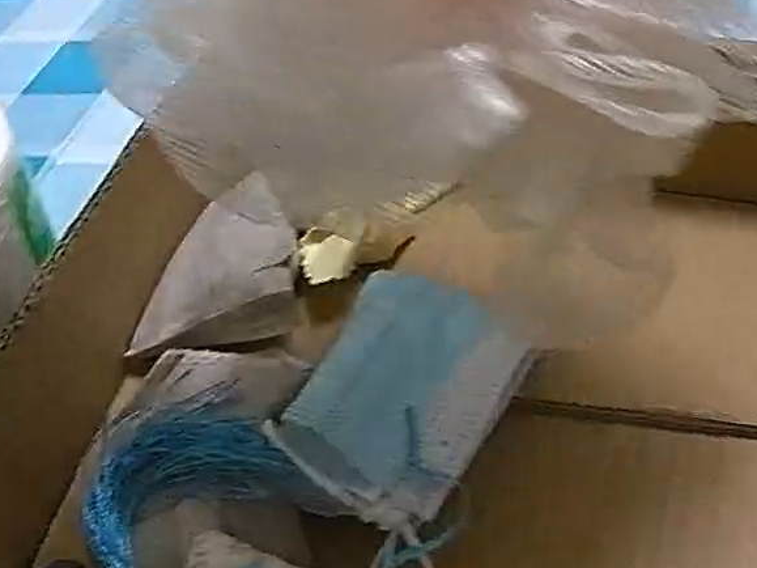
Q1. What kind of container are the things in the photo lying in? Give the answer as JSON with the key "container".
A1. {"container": "cardboard box"}

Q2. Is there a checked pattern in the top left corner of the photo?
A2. Yes, there is a blue and white checked pattern in the top left corner.

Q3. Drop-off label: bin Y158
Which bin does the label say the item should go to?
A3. The label says it should go to bin Y158.

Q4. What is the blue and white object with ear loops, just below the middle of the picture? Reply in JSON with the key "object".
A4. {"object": "face mask"}

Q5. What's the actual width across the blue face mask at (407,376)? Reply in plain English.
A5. Maybe 52 mm.

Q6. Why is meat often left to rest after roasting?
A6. Resting lets the juices settle back through the meat, so less runs out when it is cut.

